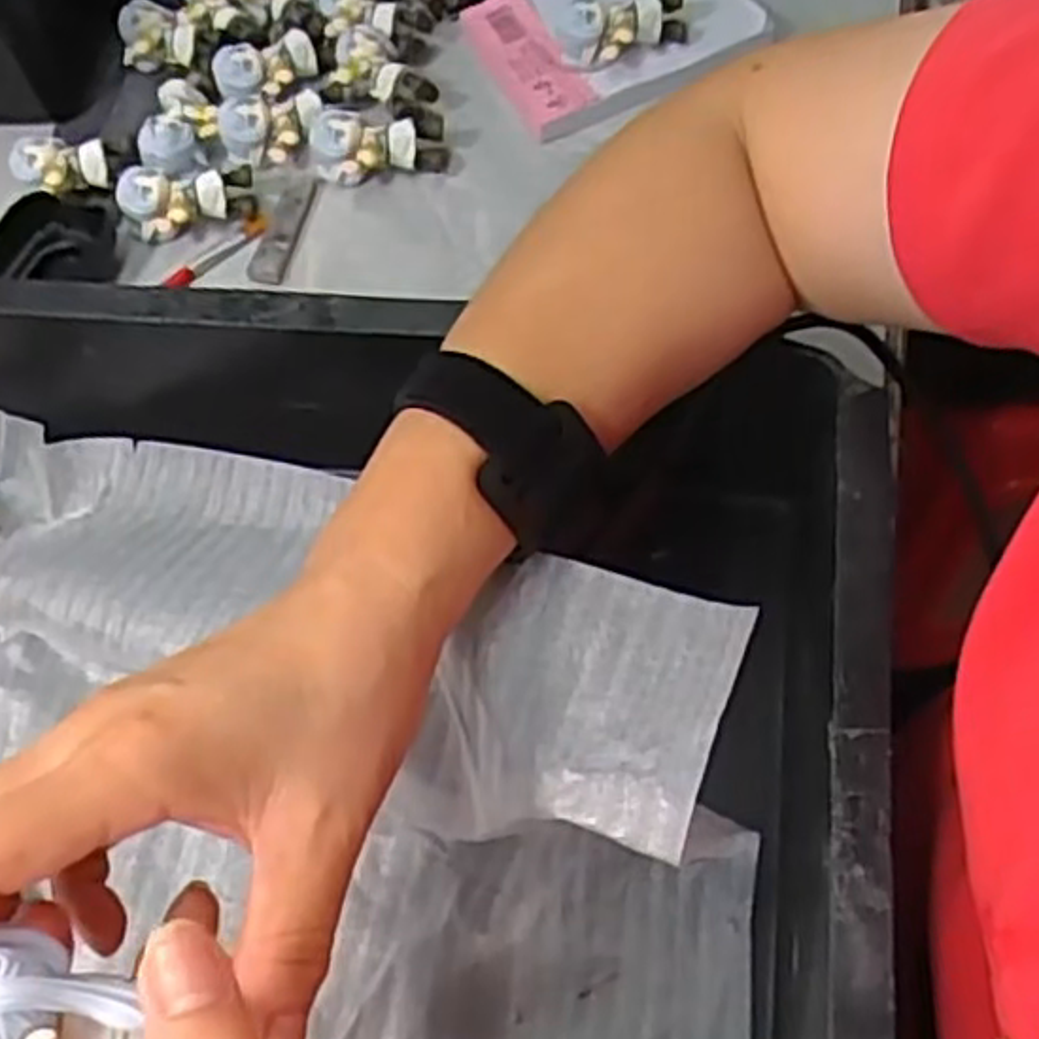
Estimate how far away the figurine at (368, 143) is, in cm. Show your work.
Opposite edges: (305, 144), (449, 160)
Real span ≈ 6.9 cm
Span in the image = √((449 − 305)² + (160 − 144)²) = 145 px
Focal length ≈ 1130 px
Distance from the camera = focal length × real span ÷ span in the image = 1130 × 6.9 ÷ 145 = 53.8 cm
